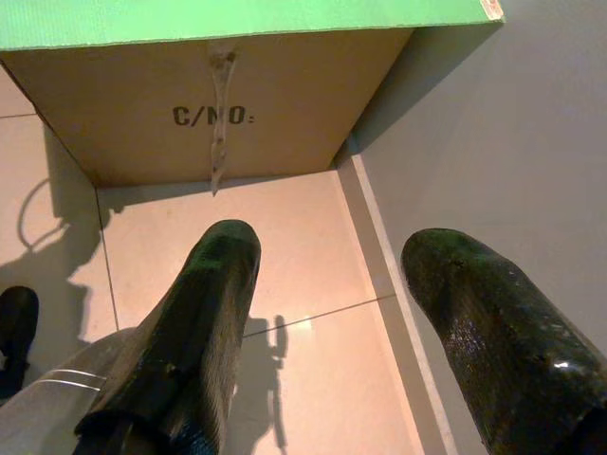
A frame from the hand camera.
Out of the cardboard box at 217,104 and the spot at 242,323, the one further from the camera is the cardboard box at 217,104.
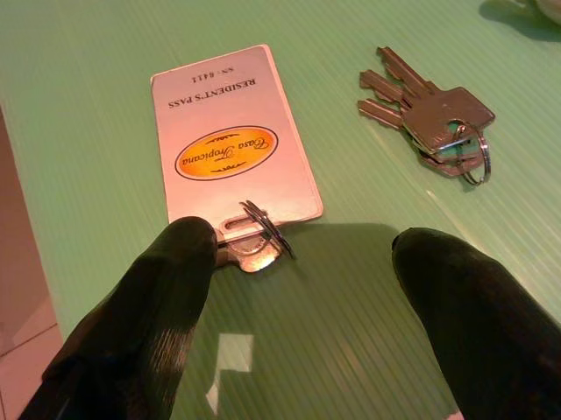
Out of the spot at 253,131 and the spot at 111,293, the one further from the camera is the spot at 253,131.
